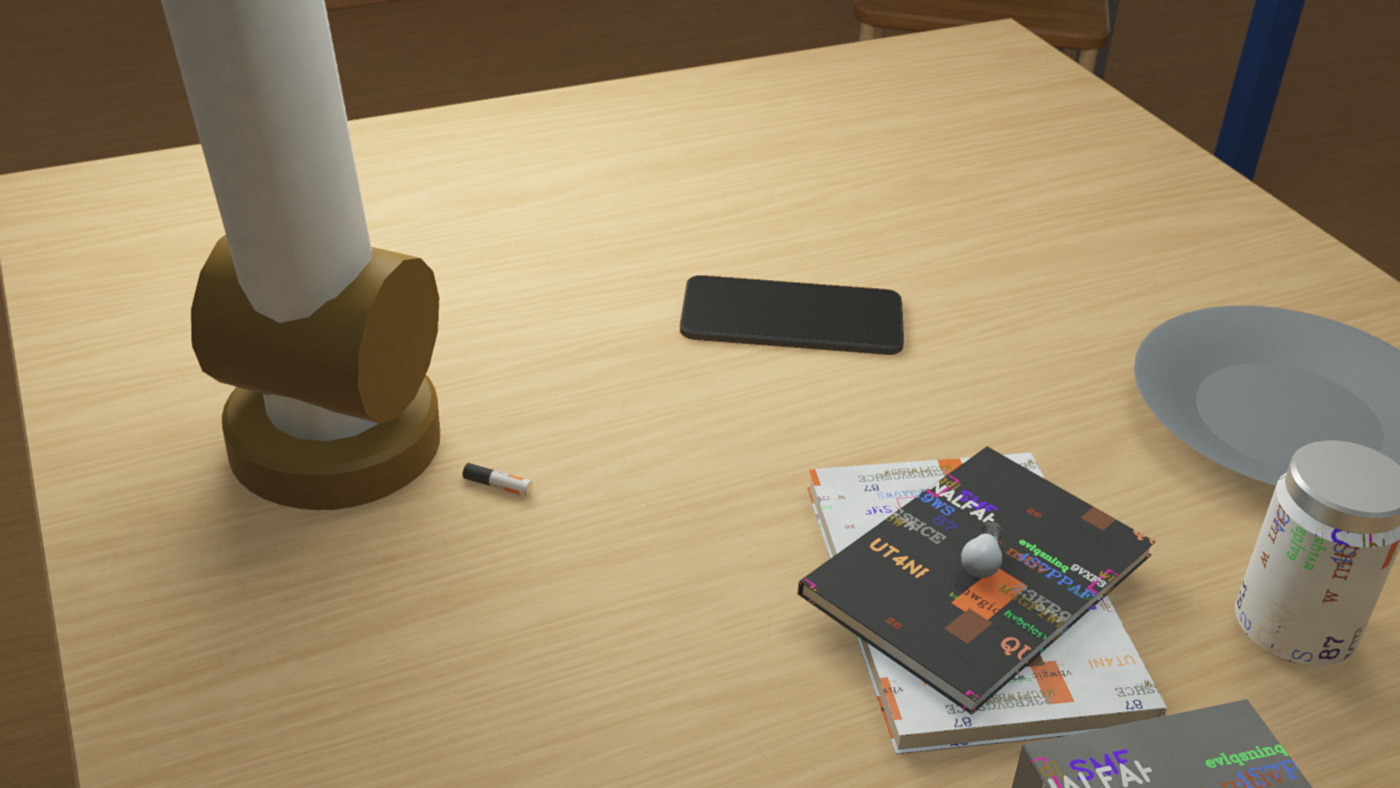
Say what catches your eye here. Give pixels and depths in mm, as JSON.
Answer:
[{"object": "jar", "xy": [1322, 553], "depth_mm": 789}, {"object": "battery", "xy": [497, 479], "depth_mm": 928}]

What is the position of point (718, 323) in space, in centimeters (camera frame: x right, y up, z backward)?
(1.3, 5.0, -107.6)

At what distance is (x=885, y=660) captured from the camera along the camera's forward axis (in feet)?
2.661

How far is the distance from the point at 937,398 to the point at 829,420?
3.19 inches

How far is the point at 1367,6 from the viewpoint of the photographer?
154.43 inches

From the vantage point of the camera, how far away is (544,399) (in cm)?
101.0

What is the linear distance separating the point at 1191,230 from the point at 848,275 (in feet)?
0.982

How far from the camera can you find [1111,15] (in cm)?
322.9

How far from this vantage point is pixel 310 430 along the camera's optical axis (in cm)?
90.7

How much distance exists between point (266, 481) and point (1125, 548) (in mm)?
509

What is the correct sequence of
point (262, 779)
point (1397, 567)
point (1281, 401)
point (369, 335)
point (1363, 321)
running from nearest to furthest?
point (262, 779) < point (369, 335) < point (1397, 567) < point (1281, 401) < point (1363, 321)

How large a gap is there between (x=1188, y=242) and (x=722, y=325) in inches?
16.01

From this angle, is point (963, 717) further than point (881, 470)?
No

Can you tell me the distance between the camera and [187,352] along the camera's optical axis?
1037mm

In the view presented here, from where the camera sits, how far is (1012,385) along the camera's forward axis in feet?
3.425

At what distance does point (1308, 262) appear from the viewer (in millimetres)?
1192

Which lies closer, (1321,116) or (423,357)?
(423,357)

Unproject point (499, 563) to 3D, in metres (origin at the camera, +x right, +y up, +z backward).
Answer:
(-0.117, -0.099, -0.882)
